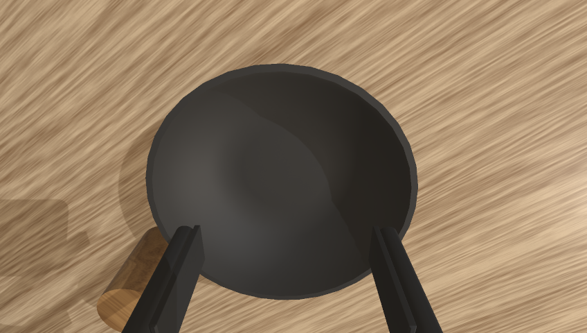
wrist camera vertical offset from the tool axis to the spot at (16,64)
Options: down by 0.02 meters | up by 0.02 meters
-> up by 0.02 meters
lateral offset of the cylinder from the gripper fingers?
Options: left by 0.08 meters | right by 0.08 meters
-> left by 0.08 meters
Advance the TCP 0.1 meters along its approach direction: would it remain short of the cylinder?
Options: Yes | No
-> No
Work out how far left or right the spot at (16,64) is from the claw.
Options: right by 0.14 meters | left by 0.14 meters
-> left by 0.14 meters
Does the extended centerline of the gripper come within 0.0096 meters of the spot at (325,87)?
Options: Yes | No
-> No
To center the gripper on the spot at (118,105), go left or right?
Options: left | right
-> left
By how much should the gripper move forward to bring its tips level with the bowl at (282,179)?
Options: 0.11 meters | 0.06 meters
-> 0.11 meters
